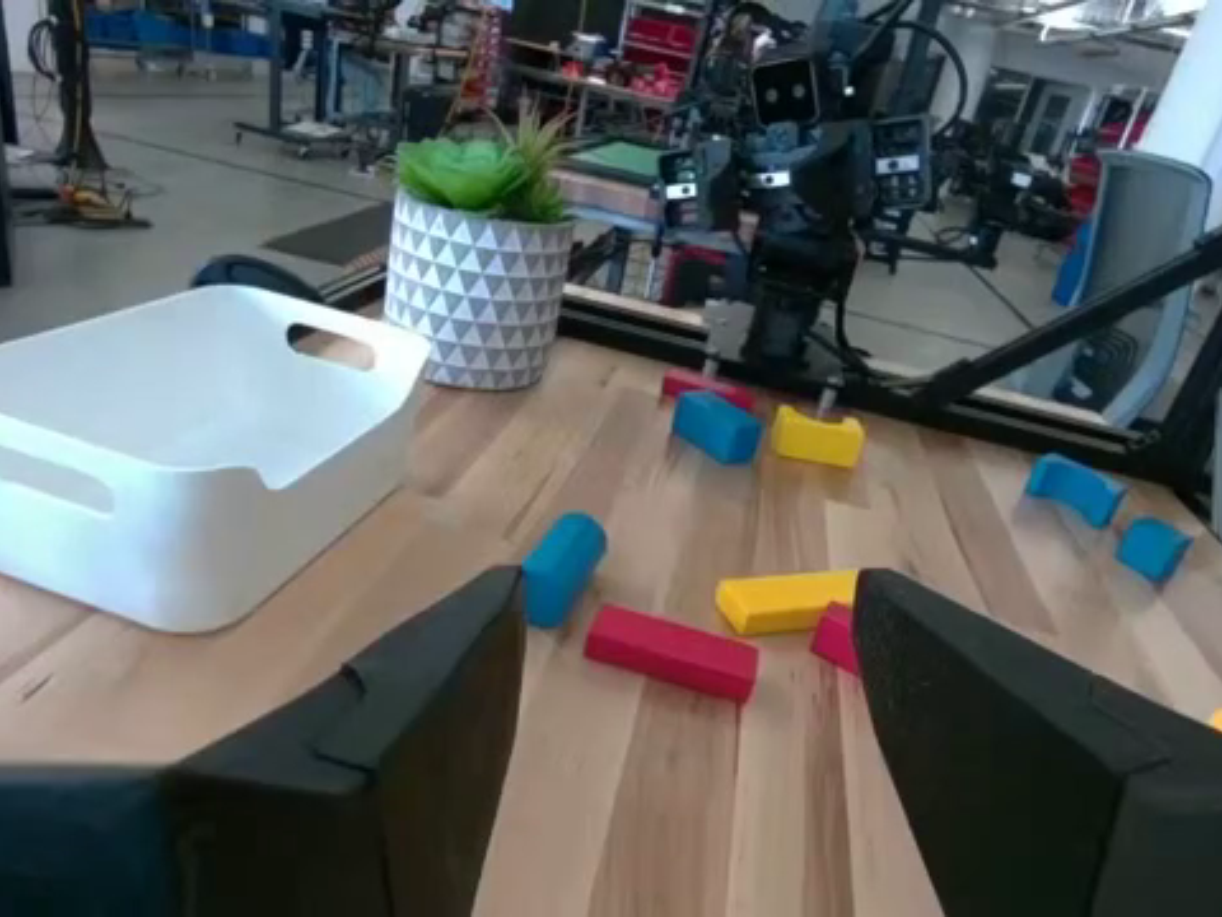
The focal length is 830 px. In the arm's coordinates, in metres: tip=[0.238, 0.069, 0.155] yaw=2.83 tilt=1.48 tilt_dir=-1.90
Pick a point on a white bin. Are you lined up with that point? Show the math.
White bin: pixel (197, 497)
Going straight down, the gripper lands: below the picture
Gap right in the picture ≈ -0.153 m
Gap up in the picture ≈ 0.175 m
Picture right, in the arm's axes = (cos(yaw), sin(yaw)) = (cos(2.83), sin(2.83)) = (-0.952, 0.307)
Picture up, in the arm's axes = (-sin(yaw), cos(yaw)) = (-0.307, -0.952)
Move = gap right × picture right + gap up × picture up = -0.153 × (-0.952, 0.307) + 0.175 × (-0.307, -0.952) = (0.092, -0.214) m
New position = tip + move = (0.238, 0.069) + (0.092, -0.214) = (0.330, -0.145) m
Distance to move = √(0.092² + (-0.214)²) = 0.233 m
Lined up (within 0.02 m)? 0.233 ≥ 0.02, so no
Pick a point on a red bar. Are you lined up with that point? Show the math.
Red bar: pixel (637, 640)
Going straight down, the gripper lands: below the picture
Gap right in the picture ≈ 0.022 m
Gap up in the picture ≈ 0.209 m
Picture right, in the arm's axes = (cos(yaw), sin(yaw)) = (cos(2.83), sin(2.83)) = (-0.952, 0.307)
Picture up, in the arm's axes = (-sin(yaw), cos(yaw)) = (-0.307, -0.952)
Move = gap right × picture right + gap up × picture up = 0.022 × (-0.952, 0.307) + 0.209 × (-0.307, -0.952) = (-0.085, -0.192) m
New position = tip + move = (0.238, 0.069) + (-0.085, -0.192) = (0.153, -0.123) m
Distance to move = √((-0.085)² + (-0.192)²) = 0.210 m
Lined up (within 0.02 m)? 0.210 ≥ 0.02, so no
